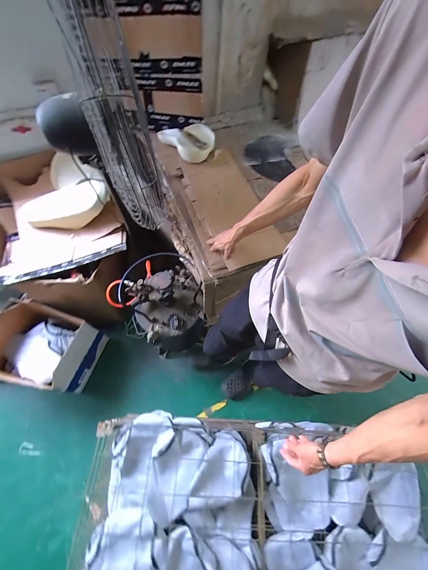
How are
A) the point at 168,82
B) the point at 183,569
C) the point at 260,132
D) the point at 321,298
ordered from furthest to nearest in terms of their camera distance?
1. the point at 260,132
2. the point at 168,82
3. the point at 183,569
4. the point at 321,298

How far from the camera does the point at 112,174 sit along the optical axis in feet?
1.782

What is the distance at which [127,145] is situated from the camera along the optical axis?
1.456ft

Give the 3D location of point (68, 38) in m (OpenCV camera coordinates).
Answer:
(-0.374, -0.631, 0.561)

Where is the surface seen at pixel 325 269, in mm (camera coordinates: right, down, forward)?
(163, -23, 320)

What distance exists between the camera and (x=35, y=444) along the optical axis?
1.153 m

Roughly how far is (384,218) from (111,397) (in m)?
1.512

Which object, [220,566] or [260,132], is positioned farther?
[260,132]

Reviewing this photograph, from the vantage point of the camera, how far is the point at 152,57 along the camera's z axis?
3.002 ft

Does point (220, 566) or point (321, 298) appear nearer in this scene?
point (321, 298)

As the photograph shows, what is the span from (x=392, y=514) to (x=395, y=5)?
1.256m

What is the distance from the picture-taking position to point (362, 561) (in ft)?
2.270

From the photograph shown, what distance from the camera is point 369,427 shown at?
1.362 ft

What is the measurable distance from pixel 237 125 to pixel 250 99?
0.419 feet

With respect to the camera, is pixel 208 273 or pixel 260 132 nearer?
pixel 208 273

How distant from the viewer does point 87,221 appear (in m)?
1.120

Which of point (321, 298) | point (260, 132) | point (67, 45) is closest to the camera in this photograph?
point (321, 298)

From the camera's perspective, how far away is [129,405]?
129.7 cm

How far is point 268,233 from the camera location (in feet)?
2.522

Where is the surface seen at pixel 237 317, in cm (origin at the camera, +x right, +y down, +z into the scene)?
(6.8, 9.5, 64.3)

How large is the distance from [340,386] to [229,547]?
2.410 feet

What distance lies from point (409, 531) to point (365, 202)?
113.6 cm

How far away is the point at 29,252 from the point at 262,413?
5.112 feet
